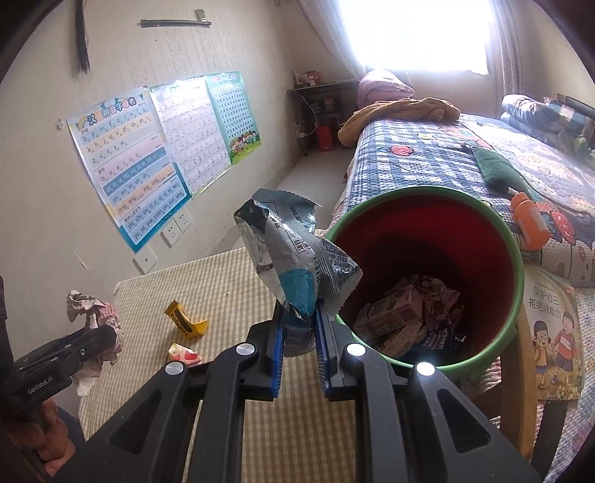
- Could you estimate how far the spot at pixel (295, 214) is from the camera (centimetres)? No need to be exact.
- 12 cm
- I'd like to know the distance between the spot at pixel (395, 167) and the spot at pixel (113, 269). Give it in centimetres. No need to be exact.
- 97 cm
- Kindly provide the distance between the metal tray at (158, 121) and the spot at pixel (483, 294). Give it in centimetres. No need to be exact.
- Can't see any metal tray
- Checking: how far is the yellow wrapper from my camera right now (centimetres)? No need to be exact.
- 32 cm
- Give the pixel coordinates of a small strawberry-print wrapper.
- (184, 355)
